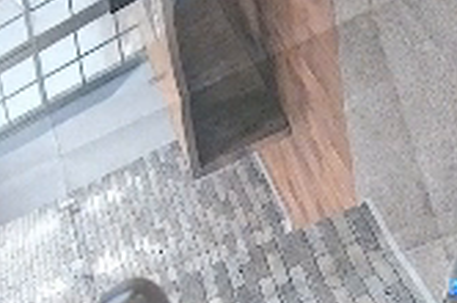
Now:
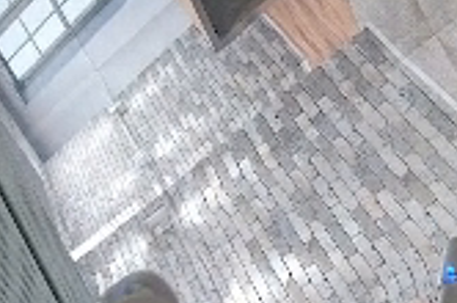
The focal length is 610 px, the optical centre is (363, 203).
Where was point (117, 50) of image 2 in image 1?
[87, 143]
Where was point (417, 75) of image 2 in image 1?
[409, 276]
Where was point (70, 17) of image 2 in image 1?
[50, 93]
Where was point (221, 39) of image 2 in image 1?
[202, 166]
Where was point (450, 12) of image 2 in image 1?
out of view
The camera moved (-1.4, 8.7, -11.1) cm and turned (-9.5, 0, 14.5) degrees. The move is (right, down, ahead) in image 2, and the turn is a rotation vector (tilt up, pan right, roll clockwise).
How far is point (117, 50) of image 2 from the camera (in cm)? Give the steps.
Same point in image 1: (87, 143)
Lens distortion: small, but non-square pixels can throw off triangulation
Estimated depth ≈ 79.9 cm
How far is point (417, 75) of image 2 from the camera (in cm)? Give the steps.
Same point in image 1: (409, 276)
Lens distortion: small, but non-square pixels can throw off triangulation
Estimated depth ≈ 67.1 cm
